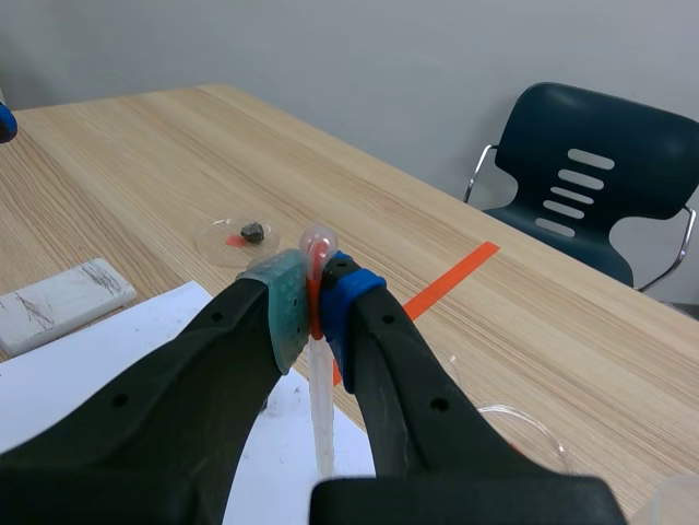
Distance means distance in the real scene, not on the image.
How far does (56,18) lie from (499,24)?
109.3 cm

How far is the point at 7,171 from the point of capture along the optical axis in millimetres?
519

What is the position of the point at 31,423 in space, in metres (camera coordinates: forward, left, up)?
(0.287, 0.221, -0.111)

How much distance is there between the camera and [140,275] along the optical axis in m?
0.415

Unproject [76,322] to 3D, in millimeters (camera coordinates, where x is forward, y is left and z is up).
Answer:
(350, 231, -51)

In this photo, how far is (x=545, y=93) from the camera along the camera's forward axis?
1.005m

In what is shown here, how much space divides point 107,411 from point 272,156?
0.630 m

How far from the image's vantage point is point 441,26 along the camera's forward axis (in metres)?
1.000

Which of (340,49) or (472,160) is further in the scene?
(472,160)

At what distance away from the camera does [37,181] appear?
512 millimetres

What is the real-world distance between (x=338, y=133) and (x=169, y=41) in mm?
484

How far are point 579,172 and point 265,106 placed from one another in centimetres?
77.6

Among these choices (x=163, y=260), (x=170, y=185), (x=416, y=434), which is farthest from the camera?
(x=170, y=185)

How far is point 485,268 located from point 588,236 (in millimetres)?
799

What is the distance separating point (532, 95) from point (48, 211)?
0.993 metres

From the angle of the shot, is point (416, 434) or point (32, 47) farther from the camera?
point (32, 47)

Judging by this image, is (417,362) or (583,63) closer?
(417,362)

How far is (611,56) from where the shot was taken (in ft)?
3.220

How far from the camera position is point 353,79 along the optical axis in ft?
3.608

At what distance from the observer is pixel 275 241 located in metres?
0.490

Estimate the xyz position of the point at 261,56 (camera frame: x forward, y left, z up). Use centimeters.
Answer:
(107.4, 23.9, 51.6)

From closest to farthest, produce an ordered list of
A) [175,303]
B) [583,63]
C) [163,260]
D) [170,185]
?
[175,303]
[163,260]
[170,185]
[583,63]

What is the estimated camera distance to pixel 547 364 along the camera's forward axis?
1.325ft
